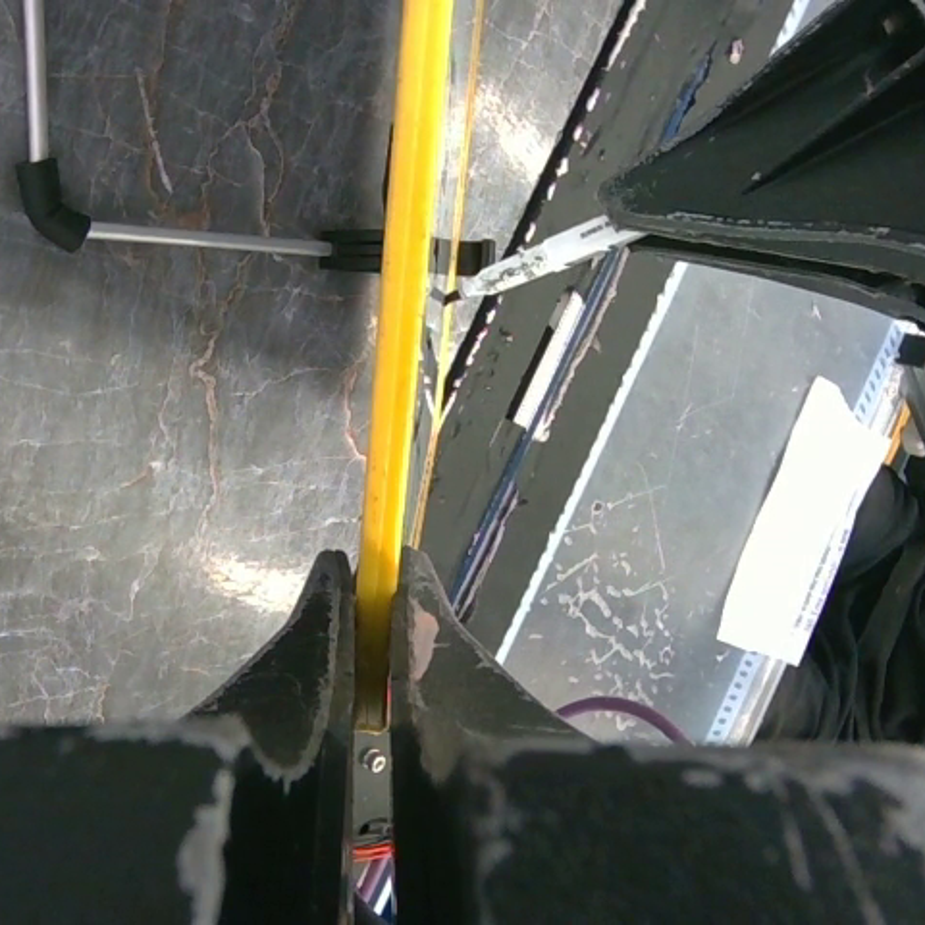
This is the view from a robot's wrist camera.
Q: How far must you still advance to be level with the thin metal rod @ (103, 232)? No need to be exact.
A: About 12 centimetres.
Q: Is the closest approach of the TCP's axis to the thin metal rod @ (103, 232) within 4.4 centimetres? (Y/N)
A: N.
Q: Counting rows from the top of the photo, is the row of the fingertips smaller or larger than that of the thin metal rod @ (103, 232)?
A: Larger.
